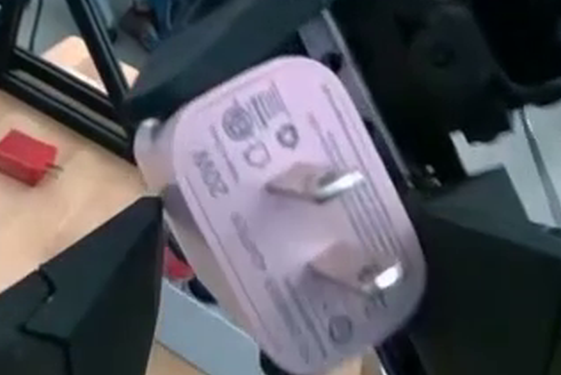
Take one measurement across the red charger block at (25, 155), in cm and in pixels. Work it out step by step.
Real size ≈ 4.9 cm
Edges: (16, 179), (32, 138)
Apparent size = √((32 − 16)² + (179 − 138)²) = 44 px
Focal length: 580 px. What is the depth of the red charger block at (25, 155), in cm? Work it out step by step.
Distance = focal length × real size / apparent size = 580 × 4.9 / 44 = 64.6 cm
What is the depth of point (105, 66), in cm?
66.0
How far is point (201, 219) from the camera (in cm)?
8.0
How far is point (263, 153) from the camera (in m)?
0.081
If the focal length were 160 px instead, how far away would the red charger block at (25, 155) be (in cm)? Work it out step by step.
Distance = focal length × real size / apparent size = 160 × 4.9 / 44 = 17.8 cm
